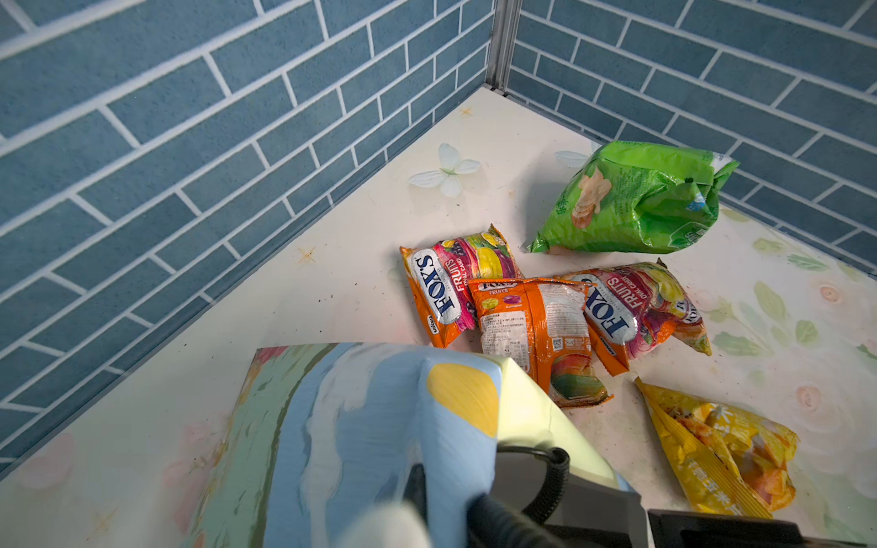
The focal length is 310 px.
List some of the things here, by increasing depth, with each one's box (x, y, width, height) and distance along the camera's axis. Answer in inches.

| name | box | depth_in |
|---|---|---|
| yellow snack bag | [635, 378, 163, 140] | 10.8 |
| orange candy bag | [469, 278, 143, 129] | 12.5 |
| orange candy bag | [558, 259, 154, 117] | 12.5 |
| green snack bag | [529, 141, 211, 112] | 12.6 |
| orange candy bag | [400, 225, 121, 123] | 14.4 |

